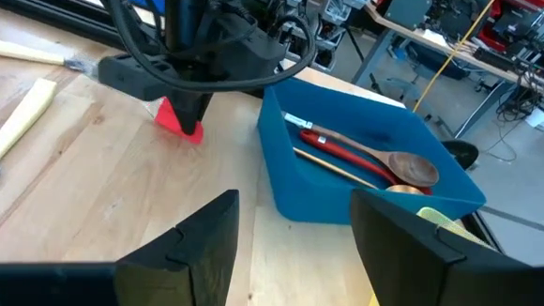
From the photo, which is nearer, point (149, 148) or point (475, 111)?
point (149, 148)

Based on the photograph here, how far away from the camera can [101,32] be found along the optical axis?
0.41m

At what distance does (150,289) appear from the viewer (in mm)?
43

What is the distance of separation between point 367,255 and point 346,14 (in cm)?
206.1

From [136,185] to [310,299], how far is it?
18.6 centimetres

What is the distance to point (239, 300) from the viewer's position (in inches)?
9.35

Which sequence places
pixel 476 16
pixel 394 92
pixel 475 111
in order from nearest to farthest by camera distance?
pixel 476 16
pixel 475 111
pixel 394 92

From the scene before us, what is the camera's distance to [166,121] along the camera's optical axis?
341mm

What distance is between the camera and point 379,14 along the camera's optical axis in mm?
1877

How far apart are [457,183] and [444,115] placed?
3.10 metres

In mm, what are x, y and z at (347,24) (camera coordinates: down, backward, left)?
(-829, -1950, -488)

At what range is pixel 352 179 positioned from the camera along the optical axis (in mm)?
399

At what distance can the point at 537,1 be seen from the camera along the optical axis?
11.525 feet

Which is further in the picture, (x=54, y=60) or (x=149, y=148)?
(x=54, y=60)

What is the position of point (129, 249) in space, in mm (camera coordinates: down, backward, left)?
(75, -234, 112)

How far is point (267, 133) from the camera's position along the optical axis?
14.52 inches

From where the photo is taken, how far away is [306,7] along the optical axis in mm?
1940

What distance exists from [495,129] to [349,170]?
3852 mm

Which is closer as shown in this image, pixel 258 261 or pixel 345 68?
pixel 258 261

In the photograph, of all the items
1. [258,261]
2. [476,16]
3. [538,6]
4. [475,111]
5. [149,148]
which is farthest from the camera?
[538,6]

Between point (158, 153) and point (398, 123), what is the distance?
1.194 ft

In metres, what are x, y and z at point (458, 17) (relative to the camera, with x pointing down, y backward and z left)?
(-0.995, -2.216, -1.365)

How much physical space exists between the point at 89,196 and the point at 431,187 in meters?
0.41
